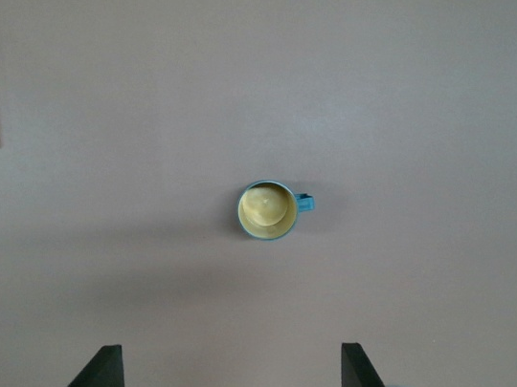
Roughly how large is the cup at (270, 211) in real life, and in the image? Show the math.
Physical size ≈ 9.6 cm
Edge pixels: (239, 198), (295, 222)
Apparent size = √((295 - 239)² + (222 - 198)²) = 61 px
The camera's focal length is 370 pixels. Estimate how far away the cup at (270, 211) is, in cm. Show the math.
Distance = focal length × physical size / apparent size = 370 × 9.6 / 61 = 58.2 cm
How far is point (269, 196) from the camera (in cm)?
58.8
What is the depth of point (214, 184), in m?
0.588
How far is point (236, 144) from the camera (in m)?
0.580
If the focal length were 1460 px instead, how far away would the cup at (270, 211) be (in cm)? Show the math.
Distance = focal length × physical size / apparent size = 1460 × 9.6 / 61 = 229.8 cm
